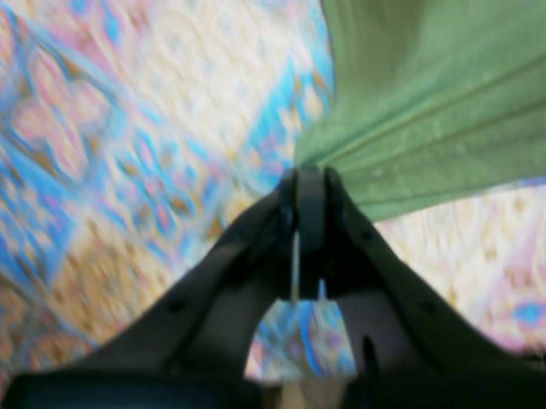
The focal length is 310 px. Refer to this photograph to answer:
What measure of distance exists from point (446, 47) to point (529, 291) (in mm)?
153

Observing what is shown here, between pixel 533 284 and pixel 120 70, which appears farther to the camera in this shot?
pixel 120 70

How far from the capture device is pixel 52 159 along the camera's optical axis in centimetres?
25.7

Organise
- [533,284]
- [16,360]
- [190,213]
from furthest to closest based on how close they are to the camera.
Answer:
[16,360]
[190,213]
[533,284]

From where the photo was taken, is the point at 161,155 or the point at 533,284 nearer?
the point at 533,284

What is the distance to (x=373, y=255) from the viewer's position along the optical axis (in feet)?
0.245

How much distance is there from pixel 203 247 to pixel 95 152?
0.356 feet

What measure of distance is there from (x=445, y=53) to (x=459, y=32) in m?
0.013

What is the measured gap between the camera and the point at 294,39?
0.196 metres

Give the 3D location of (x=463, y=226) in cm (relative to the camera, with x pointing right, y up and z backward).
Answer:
(11.8, -1.4, -17.8)

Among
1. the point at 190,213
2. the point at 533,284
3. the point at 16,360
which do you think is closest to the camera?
the point at 533,284

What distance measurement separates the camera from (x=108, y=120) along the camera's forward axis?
24.0 centimetres

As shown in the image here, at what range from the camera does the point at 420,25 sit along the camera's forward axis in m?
0.167

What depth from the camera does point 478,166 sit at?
6.60 inches

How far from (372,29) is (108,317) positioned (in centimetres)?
28.2

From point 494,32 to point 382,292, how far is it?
0.174 m

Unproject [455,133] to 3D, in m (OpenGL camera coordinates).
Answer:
(0.107, 0.042, -0.169)

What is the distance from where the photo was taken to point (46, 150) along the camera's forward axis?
258 mm

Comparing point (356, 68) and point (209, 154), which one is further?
point (209, 154)

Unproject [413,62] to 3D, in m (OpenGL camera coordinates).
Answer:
(0.080, 0.081, -0.169)

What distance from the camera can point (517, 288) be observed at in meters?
0.171

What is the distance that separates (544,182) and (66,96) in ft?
1.071

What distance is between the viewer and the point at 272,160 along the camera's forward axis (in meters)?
0.208
